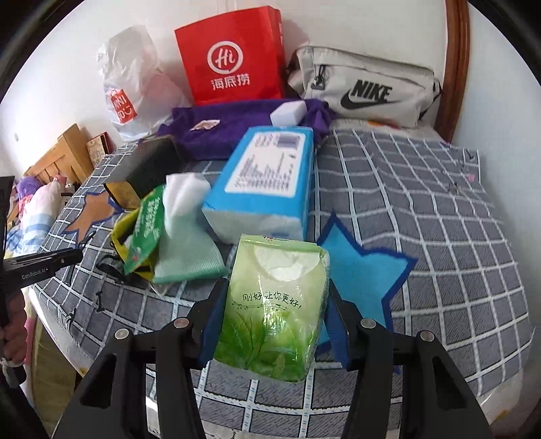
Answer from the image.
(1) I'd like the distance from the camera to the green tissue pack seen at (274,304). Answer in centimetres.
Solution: 9.7
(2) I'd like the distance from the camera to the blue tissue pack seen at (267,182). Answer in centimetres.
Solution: 18.4
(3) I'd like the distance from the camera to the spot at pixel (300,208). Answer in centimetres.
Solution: 16.7
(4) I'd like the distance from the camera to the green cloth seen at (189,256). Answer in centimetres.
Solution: 17.3
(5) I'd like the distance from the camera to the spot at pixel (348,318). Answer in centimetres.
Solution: 7.9
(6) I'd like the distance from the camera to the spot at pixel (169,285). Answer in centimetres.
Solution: 18.7
